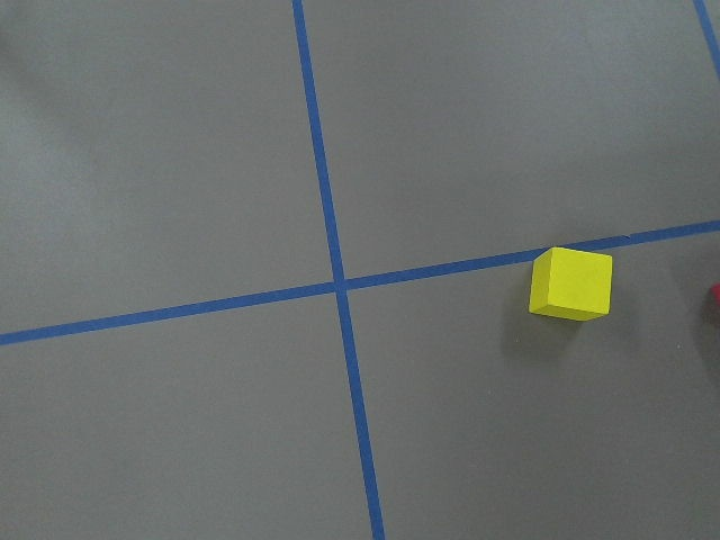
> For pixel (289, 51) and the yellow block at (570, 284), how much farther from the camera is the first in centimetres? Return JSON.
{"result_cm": 9.8}
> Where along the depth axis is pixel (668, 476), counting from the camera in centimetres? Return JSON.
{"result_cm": 44.3}
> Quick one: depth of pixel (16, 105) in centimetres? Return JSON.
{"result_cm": 51.8}
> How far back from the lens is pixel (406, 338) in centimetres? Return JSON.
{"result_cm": 46.8}
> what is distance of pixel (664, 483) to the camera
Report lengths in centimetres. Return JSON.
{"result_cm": 44.2}
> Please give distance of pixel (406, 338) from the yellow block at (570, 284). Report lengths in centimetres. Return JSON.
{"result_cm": 14.5}
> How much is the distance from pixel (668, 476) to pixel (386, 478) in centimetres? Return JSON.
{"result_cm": 24.0}
